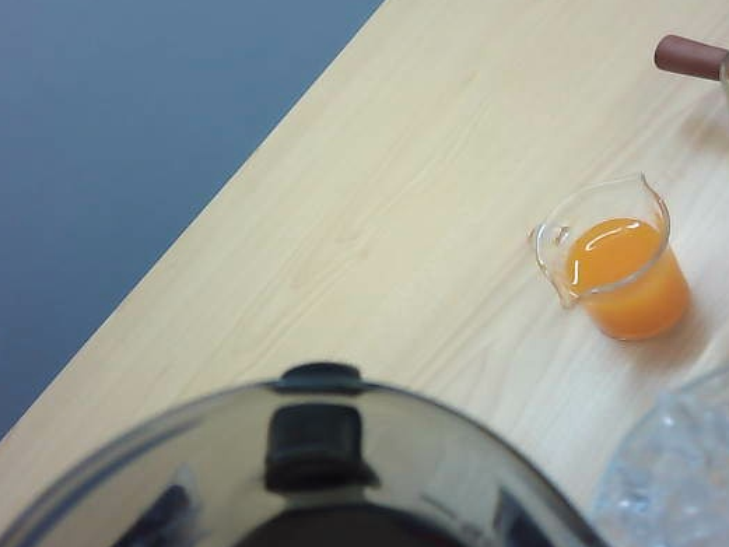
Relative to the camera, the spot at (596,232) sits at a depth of 30.3 cm.
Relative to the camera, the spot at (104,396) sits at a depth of 56.7 cm.
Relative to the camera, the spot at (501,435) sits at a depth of 33.0 cm.
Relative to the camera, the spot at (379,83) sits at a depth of 56.8 cm.
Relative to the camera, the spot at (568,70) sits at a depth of 43.5 cm.
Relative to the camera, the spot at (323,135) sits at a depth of 57.8 cm.
